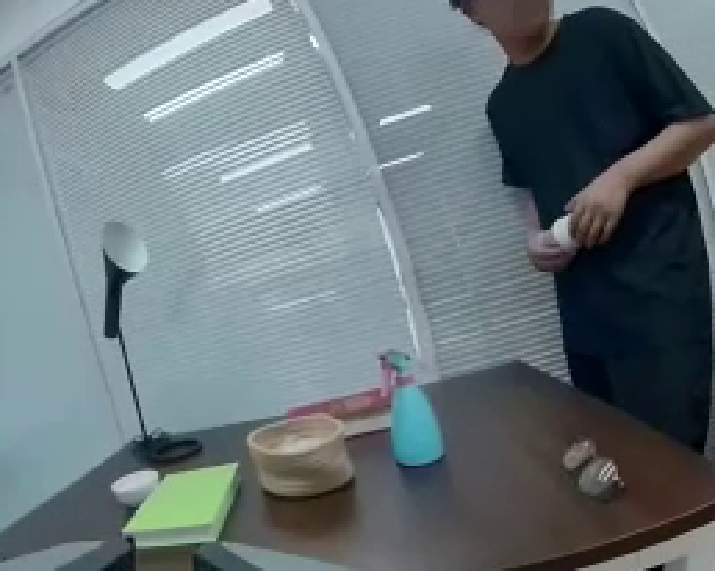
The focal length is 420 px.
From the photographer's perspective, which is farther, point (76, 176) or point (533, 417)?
point (76, 176)

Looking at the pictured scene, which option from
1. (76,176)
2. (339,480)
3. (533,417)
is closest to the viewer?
(339,480)

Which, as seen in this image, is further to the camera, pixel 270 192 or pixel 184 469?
pixel 270 192

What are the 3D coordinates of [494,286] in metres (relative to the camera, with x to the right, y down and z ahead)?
(0.392, 0.000, 1.290)

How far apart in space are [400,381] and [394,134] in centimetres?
82.8

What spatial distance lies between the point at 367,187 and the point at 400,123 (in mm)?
216

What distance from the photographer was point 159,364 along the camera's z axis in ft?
4.087

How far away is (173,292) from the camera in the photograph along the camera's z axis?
1.252m

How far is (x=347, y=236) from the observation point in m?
1.277

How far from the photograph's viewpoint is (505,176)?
1.240 meters

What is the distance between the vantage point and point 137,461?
0.942 meters

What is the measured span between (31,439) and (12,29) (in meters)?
1.795

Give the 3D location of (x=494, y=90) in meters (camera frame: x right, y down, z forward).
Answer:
(0.397, -0.522, 1.193)

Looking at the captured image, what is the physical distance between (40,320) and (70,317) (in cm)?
15.2

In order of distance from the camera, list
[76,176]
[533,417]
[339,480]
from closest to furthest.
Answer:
[339,480] → [533,417] → [76,176]

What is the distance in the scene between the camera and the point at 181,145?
1262 mm

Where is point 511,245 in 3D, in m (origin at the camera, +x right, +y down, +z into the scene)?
(0.441, -0.116, 1.293)

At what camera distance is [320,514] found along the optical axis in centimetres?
57.5

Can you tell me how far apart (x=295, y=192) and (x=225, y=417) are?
2.412 feet

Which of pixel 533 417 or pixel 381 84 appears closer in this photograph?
pixel 533 417

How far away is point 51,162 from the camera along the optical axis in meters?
1.241

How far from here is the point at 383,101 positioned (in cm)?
128.9

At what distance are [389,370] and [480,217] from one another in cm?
74.1
